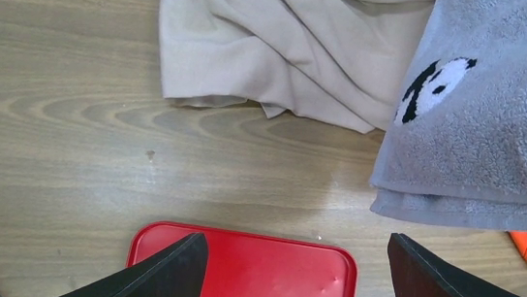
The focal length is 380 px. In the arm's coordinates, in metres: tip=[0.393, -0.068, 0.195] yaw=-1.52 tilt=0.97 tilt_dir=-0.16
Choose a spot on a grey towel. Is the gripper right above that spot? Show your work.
Grey towel: pixel (502, 140)
Where the gripper would land: (246, 229)
Offset right in the image: about 0.066 m
Offset up in the image: about 0.037 m
Image right, in the arm's axes = (cos(yaw), sin(yaw)) = (cos(-1.52), sin(-1.52)) = (0.051, -0.999)
Image up, in the arm's axes = (-sin(yaw), cos(yaw)) = (0.999, 0.051)
Move = offset right * image right + offset up * image up = 0.066 * (0.051, -0.999) + 0.037 * (0.999, 0.051) = (0.040, -0.064) m
Goal = tip + move = (0.393, -0.068) + (0.040, -0.064) = (0.433, -0.132) m
Length of the move = sqrt(0.040^2 + (-0.064)^2) = 0.075 m
Lined up (within 0.02 m)? 0.075 >= 0.02, so no
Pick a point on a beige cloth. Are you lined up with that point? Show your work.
Beige cloth: pixel (313, 36)
Where the gripper would land: (246, 229)
Offset right in the image: about 0.051 m
Offset up in the image: about 0.160 m
Image right, in the arm's axes = (cos(yaw), sin(yaw)) = (cos(-1.52), sin(-1.52)) = (0.051, -0.999)
Image up, in the arm's axes = (-sin(yaw), cos(yaw)) = (0.999, 0.051)
Move = offset right * image right + offset up * image up = 0.051 * (0.051, -0.999) + 0.160 * (0.999, 0.051) = (0.162, -0.043) m
Goal = tip + move = (0.393, -0.068) + (0.162, -0.043) = (0.555, -0.111) m
Length of the move = sqrt(0.162^2 + (-0.043)^2) = 0.168 m
Lined up (within 0.02 m)? 0.168 >= 0.02, so no
